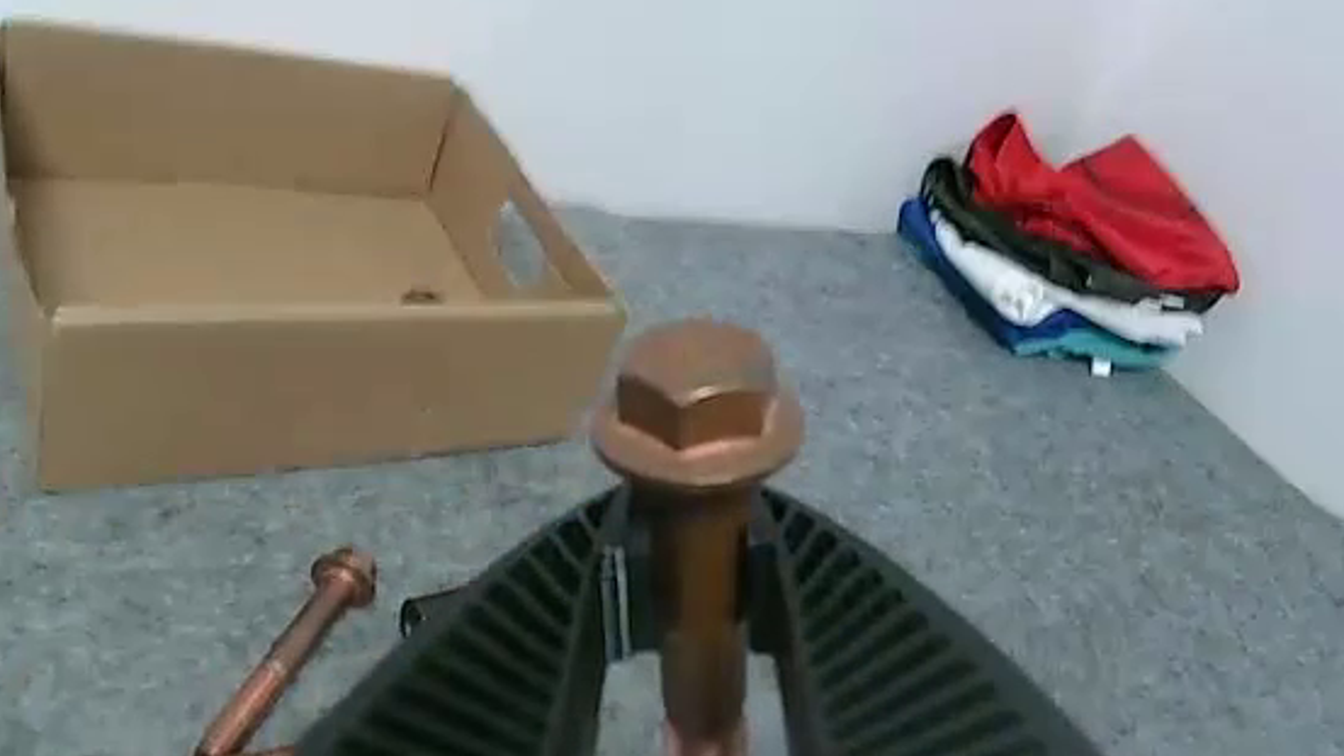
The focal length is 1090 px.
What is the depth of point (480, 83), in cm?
54.0
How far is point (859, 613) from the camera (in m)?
0.10
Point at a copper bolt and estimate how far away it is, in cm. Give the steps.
Position in the image: (341, 572)
Endpoints: (232, 752), (361, 552)
Apparent size = √((361 − 232)² + (752 − 552)²) = 238 px
True size ≈ 6.7 cm
Depth = focal length × true size ÷ apparent size = 1090 × 6.7 ÷ 238 = 30.7 cm
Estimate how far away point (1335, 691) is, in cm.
52.8
